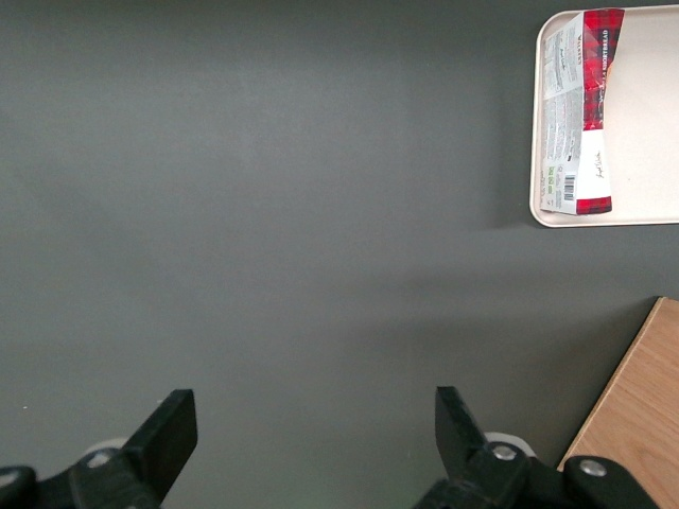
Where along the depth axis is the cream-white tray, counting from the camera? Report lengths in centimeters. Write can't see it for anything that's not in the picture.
Approximately 53.1 centimetres
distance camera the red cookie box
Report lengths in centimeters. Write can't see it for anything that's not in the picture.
Approximately 43.0 centimetres
